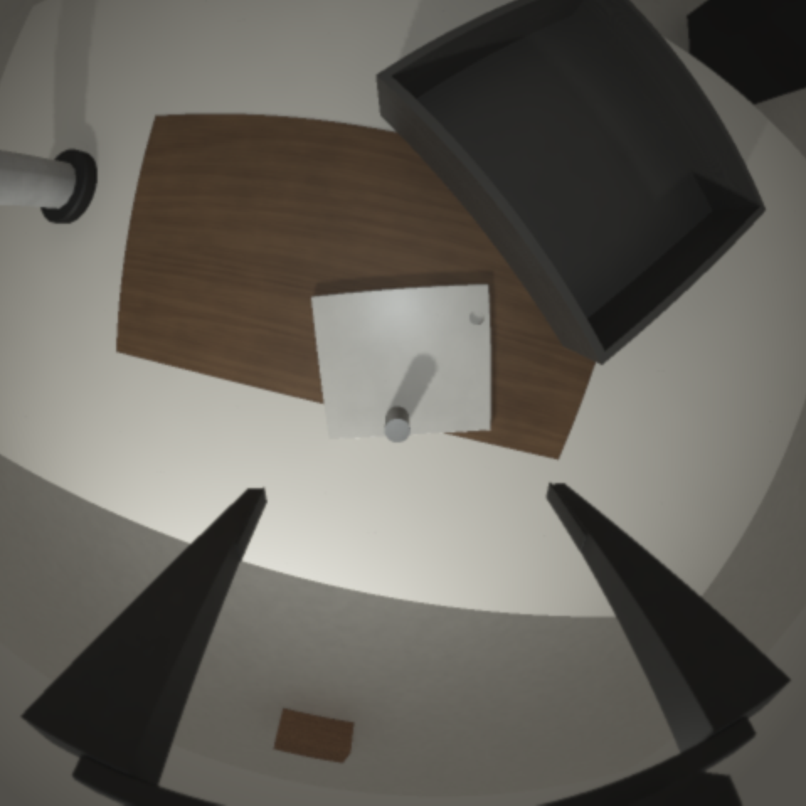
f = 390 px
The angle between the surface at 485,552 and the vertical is 90°.
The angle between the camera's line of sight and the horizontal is 72°.
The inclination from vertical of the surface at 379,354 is 90°.
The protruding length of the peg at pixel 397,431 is 3.3cm.
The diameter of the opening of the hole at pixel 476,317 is 1.4cm.
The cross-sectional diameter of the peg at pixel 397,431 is 2.2cm.
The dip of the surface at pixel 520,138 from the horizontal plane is 0°.
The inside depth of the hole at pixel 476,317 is 0.4cm.
